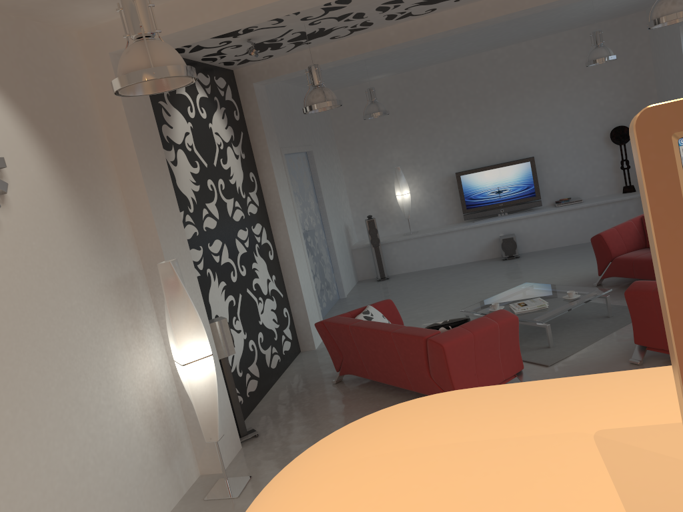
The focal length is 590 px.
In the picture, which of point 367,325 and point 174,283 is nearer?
point 174,283

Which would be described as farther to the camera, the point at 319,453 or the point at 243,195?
the point at 243,195

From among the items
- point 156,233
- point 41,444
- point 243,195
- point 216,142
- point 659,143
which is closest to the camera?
point 659,143

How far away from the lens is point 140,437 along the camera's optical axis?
4131 millimetres

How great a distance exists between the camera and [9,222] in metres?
3.35

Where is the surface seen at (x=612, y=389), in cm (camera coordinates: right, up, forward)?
(44, -22, 96)

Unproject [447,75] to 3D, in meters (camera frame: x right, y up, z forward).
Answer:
(1.88, 3.20, 10.46)

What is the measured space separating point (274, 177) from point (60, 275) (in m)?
3.68

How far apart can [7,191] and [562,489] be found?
3.40m

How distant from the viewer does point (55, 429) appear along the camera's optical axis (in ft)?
11.2

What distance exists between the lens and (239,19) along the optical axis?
4111 mm

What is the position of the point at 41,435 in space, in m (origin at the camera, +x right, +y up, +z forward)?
(-1.68, -1.00, 3.30)

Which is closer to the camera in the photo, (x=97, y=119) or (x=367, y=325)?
(x=97, y=119)

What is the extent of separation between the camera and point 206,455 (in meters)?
4.72

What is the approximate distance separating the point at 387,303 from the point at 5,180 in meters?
3.83

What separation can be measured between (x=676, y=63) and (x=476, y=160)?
11.0 feet

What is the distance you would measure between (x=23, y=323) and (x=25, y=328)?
0.03m

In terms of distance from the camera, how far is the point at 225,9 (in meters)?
3.96

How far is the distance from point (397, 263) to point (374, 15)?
5602mm

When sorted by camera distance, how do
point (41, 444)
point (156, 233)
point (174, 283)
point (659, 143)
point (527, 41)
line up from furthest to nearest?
point (527, 41), point (156, 233), point (174, 283), point (41, 444), point (659, 143)

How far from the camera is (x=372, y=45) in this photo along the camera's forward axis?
6.50 meters

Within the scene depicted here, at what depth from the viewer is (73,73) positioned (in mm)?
4120

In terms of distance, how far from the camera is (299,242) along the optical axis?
748 centimetres
